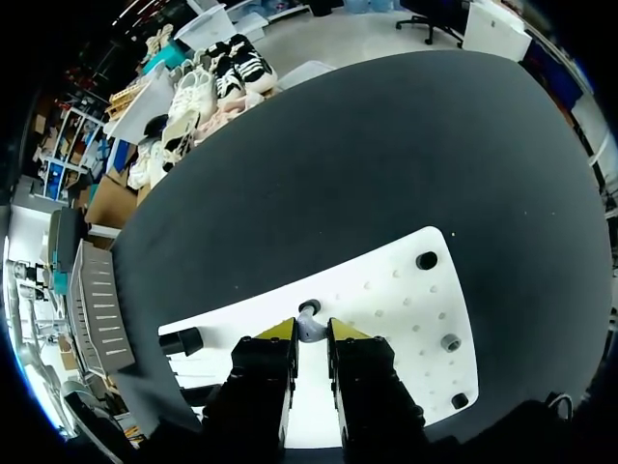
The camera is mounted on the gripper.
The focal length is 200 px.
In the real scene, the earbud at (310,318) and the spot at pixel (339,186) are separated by 9.5 centimeters, point to point.
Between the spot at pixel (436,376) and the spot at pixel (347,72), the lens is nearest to the spot at pixel (436,376).
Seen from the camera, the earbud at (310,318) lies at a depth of 10.1 centimeters.
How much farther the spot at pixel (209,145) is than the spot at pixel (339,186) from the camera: 4.5 centimeters.
